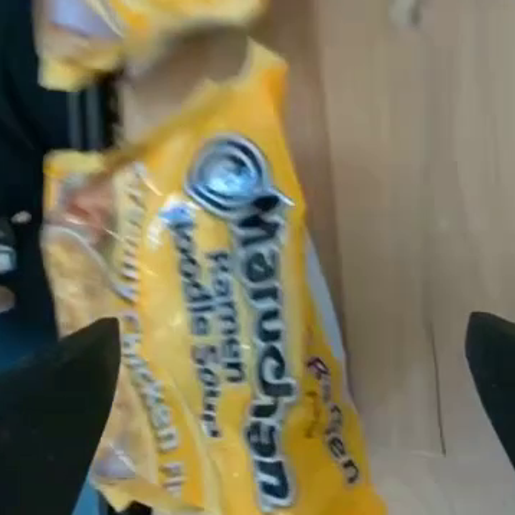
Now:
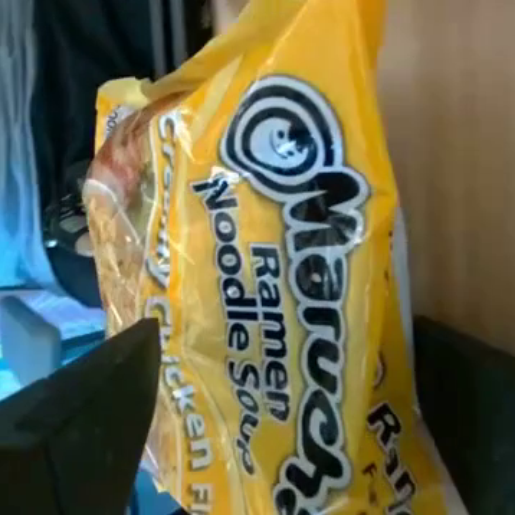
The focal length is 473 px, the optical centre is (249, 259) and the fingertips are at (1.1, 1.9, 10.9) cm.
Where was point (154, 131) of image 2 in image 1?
[118, 181]
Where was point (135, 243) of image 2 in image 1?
[105, 272]
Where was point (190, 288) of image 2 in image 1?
[156, 295]
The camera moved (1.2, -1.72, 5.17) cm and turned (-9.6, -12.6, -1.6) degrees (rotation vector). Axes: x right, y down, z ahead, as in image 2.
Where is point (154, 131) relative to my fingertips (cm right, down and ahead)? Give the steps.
In image 1: (118, 181)
Lens distortion: small
Corrected for the turn = (118, 181) rotated by (9.6, 12.6, 1.6) degrees = (226, 98)
Parallax in x = 226 - 154 = 72 px
Pixels from centre = 226 - 249 = -23 px
Depth = (focal length * move right - pixels from centre * move ahead) / parallax = (473 * 1.2 - (-23) * 5.17) / 72 = (567.6 - (-118.91)) / 72 = 686.51 / 72 = 9.5 cm
Right of the camera = (x - centre x) * depth / focal length = (154 - 249) * 9.5 / 473 = -1.9 cm
Down from the camera = (y - centre y) * depth / focal length = (131 - 259) * 9.5 / 473 = -2.6 cm
Offset = (right, down, depth) - fingertips = (-1.9, -2.6, 9.5) - (1.1, 1.9, 10.9) = (-3.0, -4.5, -1.4) cm
Between the fingers? no
